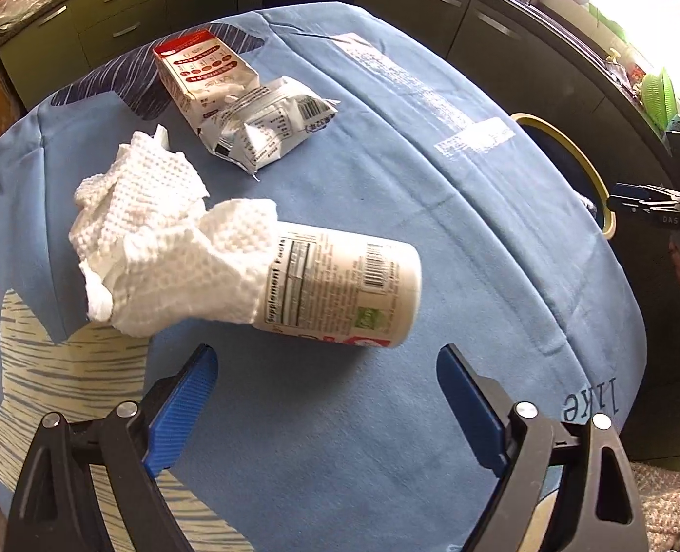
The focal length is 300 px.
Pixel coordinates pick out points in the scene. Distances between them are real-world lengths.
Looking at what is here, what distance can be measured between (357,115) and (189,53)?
149 millimetres

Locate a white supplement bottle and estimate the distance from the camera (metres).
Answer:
(344, 286), 0.107 metres

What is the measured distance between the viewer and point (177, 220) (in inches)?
4.90

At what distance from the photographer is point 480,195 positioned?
198 millimetres

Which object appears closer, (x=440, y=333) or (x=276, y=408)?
(x=276, y=408)

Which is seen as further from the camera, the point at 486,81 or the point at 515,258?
the point at 486,81

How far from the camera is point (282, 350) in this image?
0.139m

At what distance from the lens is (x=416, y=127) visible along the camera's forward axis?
214 mm

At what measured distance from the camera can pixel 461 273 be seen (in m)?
0.171

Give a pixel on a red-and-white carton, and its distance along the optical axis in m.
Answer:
(198, 69), 0.162 m

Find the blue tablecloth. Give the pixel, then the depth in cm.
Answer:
(378,183), 18.5 cm

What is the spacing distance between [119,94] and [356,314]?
28.6cm

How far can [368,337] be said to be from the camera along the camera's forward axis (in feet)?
0.377

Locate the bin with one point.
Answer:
(588, 169)

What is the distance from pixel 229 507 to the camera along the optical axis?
10.5cm

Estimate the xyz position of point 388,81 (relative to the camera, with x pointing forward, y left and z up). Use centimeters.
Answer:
(23.6, -4.8, 18.1)

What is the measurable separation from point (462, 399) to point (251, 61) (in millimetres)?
301

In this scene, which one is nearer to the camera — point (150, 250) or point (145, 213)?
point (150, 250)

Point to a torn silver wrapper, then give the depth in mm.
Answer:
[263, 127], 159 mm

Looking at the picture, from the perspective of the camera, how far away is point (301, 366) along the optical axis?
13.8 centimetres

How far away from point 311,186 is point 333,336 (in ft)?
0.324

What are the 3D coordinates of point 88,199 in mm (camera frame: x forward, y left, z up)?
(110, 128, 39)

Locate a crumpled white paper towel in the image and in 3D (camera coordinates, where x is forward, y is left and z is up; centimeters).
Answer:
(154, 237), at (7.8, 5.6, 1.2)
